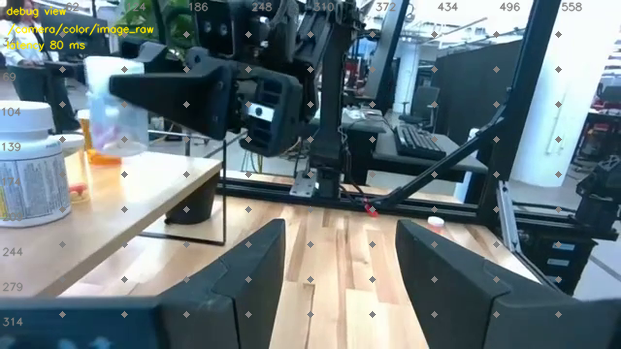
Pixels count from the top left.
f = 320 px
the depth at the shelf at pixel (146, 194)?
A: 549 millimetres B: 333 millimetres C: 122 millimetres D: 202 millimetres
B
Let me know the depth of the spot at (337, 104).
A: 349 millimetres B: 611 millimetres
B
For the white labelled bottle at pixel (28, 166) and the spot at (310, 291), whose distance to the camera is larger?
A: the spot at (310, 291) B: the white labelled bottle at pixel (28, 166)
A
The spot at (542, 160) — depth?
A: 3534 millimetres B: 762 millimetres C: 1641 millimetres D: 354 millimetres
A
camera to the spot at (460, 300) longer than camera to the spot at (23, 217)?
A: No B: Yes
A
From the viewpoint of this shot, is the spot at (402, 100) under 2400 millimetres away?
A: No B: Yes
A
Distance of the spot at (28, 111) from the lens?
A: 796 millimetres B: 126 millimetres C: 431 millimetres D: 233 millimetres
D
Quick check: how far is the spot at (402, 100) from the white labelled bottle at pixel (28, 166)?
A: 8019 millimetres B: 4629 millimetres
B
